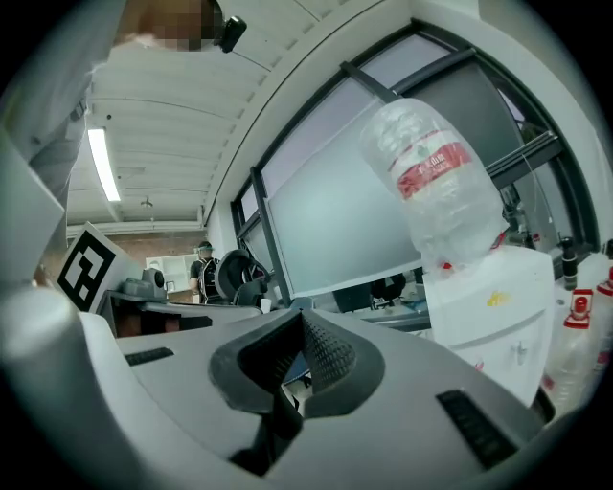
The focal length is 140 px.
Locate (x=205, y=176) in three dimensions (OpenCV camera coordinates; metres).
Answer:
(-1.596, -1.043, 2.017)

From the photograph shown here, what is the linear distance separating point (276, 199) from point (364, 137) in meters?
1.446

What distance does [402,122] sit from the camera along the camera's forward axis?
253mm

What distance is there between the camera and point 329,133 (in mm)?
1133

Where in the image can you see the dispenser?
(497, 315)

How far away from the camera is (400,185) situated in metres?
0.317

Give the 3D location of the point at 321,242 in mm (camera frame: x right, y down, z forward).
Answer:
(177, 29, 1296)

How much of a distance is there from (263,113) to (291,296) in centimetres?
206.3

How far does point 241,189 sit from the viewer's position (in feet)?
7.628

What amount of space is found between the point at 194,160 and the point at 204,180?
0.465 metres

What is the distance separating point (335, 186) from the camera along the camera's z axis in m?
1.146

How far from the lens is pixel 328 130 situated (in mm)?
1142

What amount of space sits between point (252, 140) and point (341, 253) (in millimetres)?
1648

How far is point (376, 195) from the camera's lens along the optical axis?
3.047ft

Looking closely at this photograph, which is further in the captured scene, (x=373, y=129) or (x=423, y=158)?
(x=373, y=129)

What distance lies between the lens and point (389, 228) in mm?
893

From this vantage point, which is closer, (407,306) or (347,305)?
(407,306)
